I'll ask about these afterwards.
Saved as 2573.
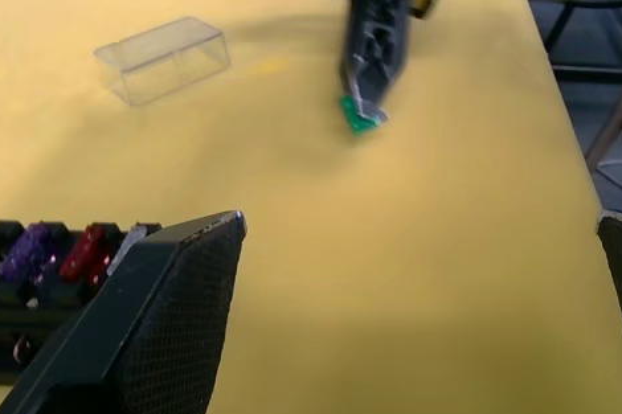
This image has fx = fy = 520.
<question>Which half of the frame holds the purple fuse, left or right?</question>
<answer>Left</answer>
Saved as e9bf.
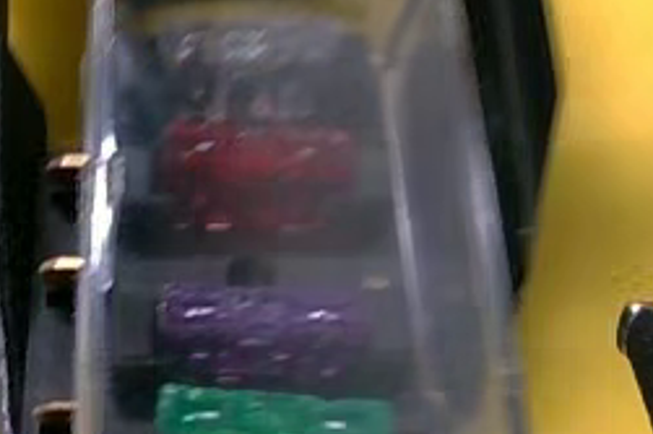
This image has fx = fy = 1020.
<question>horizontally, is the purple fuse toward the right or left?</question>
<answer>Left</answer>
